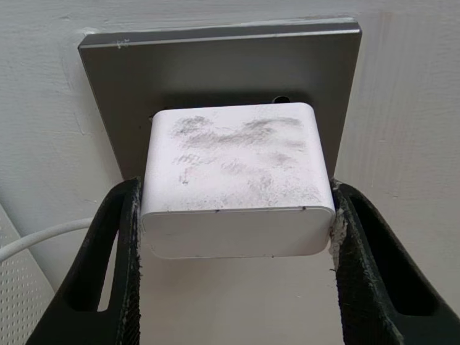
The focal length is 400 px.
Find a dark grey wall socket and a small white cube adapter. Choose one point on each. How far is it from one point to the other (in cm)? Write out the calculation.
Dark grey wall socket: at (218, 63), depth ≈ 12.7 cm
Small white cube adapter: at (236, 180), depth ≈ 12.0 cm
Difference across the image ≈ 3.8 cm
Depth difference = 12.7 - 12.0 = 0.7 cm
Total distance = √(difference across the image² + depth difference²) = √(3.8² + 0.7²) = 3.9 cm
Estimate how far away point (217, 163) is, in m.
0.124
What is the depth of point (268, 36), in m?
0.119
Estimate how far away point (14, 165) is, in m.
0.180
